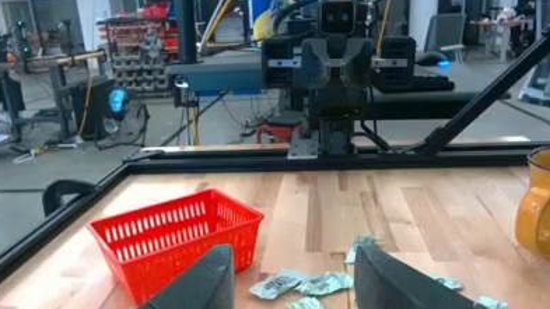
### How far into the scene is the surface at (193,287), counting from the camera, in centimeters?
8 centimeters

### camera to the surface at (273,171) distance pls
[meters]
0.71 meters

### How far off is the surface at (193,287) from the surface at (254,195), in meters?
0.55 meters

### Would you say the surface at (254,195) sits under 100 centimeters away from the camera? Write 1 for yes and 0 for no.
1

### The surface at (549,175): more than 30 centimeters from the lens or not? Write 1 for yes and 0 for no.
1

